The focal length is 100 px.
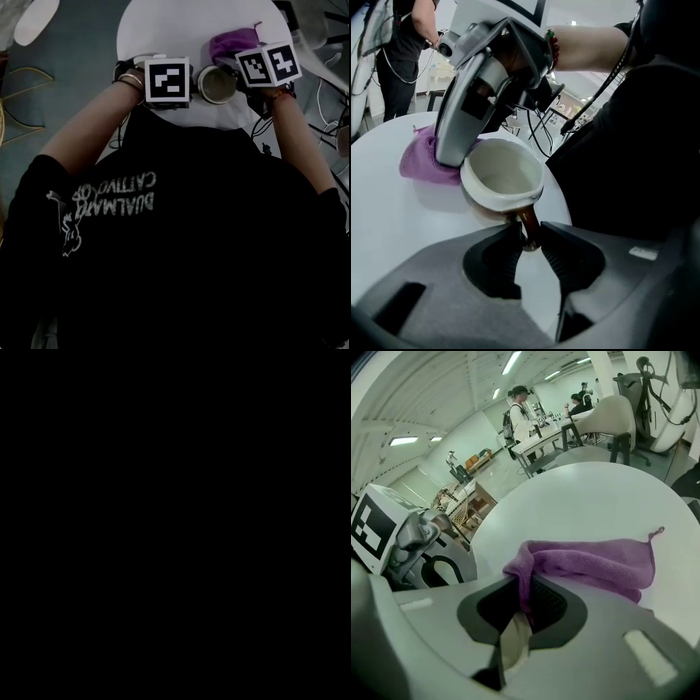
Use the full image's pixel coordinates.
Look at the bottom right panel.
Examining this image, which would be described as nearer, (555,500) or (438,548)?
(438,548)

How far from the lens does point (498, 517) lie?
0.979 ft

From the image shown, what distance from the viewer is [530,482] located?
308mm

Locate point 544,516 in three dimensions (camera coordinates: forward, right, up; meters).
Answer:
(0.223, 0.041, 0.020)

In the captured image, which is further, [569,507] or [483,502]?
[483,502]

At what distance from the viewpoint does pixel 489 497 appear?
1734 mm

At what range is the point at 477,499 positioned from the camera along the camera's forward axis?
152.0cm

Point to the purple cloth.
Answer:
(595,565)

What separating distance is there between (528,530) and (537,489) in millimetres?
124

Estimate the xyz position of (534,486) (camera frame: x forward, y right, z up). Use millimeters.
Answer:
(287, 27, 114)

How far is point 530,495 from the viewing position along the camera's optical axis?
277 mm

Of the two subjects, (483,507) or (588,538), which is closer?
(588,538)

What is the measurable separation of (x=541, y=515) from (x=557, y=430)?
158.8cm

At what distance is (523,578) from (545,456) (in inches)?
76.68

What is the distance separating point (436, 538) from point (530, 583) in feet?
0.395

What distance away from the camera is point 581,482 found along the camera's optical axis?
0.215 meters

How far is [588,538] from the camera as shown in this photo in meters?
0.158

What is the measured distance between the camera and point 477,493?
131.7cm
